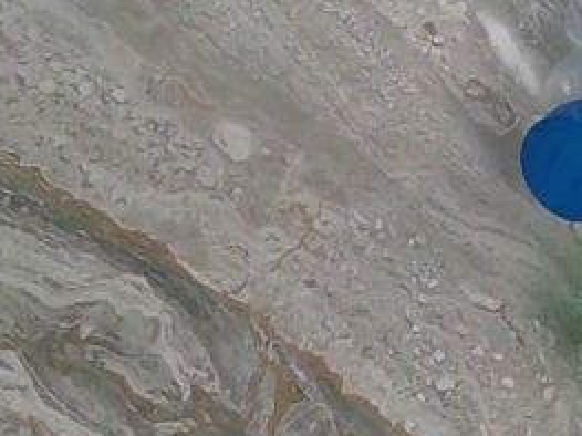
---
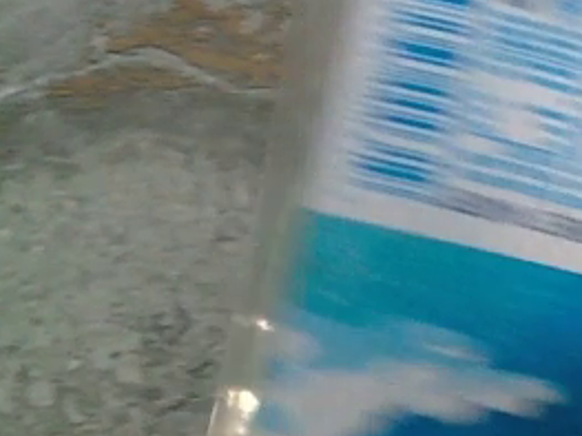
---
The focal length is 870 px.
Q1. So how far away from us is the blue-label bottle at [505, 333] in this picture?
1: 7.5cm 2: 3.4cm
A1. 1

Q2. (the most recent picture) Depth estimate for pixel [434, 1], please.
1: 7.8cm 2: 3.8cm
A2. 1

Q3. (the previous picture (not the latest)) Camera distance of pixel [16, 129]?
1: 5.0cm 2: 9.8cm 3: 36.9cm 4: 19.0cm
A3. 4

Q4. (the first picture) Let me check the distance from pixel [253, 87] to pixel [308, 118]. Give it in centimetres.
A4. 1.7cm.

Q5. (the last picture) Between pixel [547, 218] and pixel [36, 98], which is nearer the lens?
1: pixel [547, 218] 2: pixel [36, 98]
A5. 1

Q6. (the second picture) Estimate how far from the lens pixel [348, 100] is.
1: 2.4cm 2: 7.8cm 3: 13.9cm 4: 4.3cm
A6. 2

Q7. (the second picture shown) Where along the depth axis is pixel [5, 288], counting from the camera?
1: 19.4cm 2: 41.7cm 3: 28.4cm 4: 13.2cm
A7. 4

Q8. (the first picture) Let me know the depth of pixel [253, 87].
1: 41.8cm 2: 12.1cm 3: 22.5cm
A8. 3

